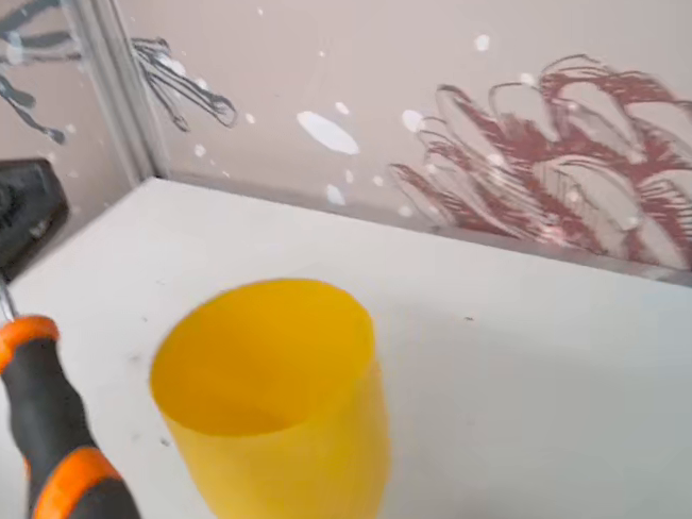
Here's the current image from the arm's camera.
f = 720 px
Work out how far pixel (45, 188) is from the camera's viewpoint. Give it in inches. 6.8
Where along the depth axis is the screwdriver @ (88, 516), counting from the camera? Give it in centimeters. 14.0
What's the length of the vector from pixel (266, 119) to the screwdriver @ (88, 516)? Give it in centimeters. 60.7
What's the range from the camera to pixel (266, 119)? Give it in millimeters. 719
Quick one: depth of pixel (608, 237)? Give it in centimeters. 57.4
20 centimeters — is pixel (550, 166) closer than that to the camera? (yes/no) no
